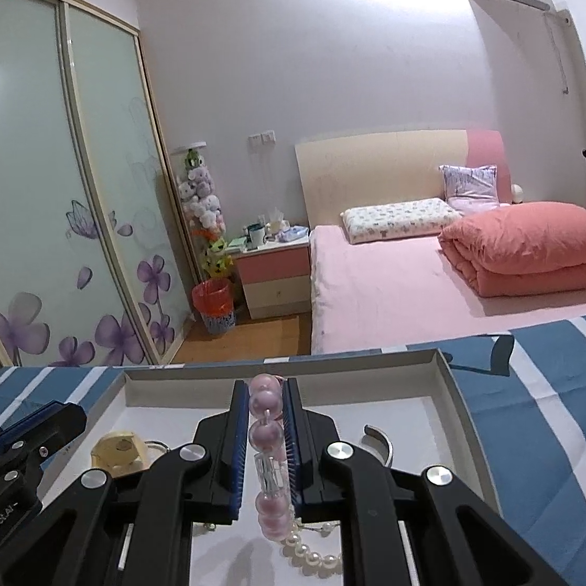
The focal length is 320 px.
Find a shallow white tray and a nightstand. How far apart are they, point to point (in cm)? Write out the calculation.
Shallow white tray: pixel (407, 394), depth ≈ 25.6 cm
Nightstand: pixel (273, 272), depth ≈ 192.2 cm
Difference in the image plane ≈ 29.9 cm
Depth difference = 192.2 − 25.6 = 166.6 cm
Distance = √(difference in the image plane² + depth difference²) = √(29.9² + 166.6²) = 169.3 cm
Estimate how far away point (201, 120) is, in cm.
189.1
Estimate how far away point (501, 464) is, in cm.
16.5
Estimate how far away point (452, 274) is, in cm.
110.8
